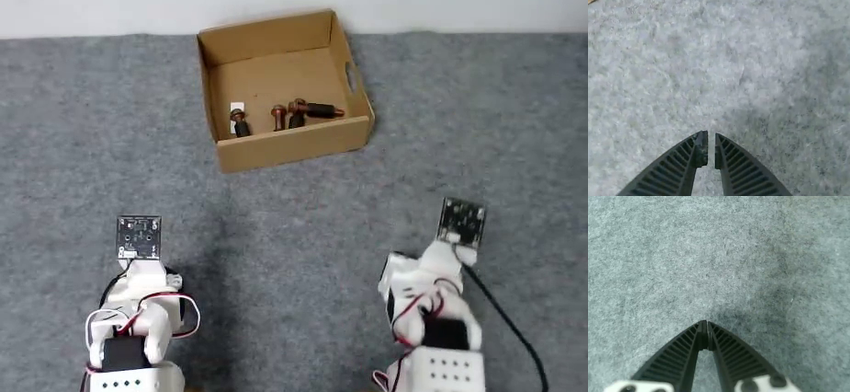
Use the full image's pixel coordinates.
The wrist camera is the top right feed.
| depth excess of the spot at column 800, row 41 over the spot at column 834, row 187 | 1.2 in |
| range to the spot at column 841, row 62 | 6.4 in |
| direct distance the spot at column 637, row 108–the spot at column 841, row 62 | 6.1 in |
